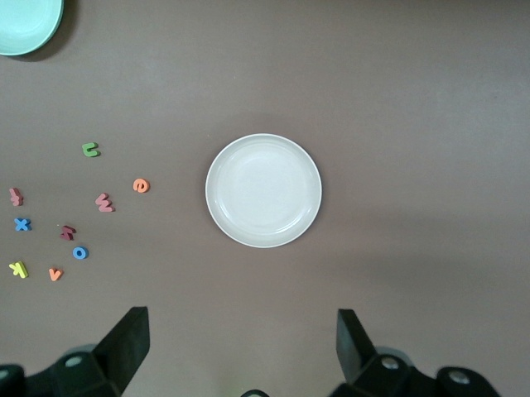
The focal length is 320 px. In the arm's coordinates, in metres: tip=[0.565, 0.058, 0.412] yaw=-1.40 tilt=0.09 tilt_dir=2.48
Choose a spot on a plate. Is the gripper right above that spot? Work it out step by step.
Plate: pixel (263, 185)
Going straight down, the gripper lands at: (274, 192)
Offset right in the picture ≈ -0.018 m
Offset up in the picture ≈ 0.012 m
Picture right, in the arm's axes = (cos(yaw), sin(yaw)) = (cos(-1.40), sin(-1.40)) = (0.170, -0.985)
Picture up, in the arm's axes = (-sin(yaw), cos(yaw)) = (0.985, 0.170)
Move = offset right × picture right + offset up × picture up = -0.018 × (0.170, -0.985) + 0.012 × (0.985, 0.170) = (0.009, 0.020) m
Target = tip + move = (0.565, 0.058) + (0.009, 0.020) = (0.574, 0.078) m
Length of the move = √(0.009² + 0.020²) = 0.022 m
Lined up (within 0.02 m)? 0.022 ≥ 0.02, so no
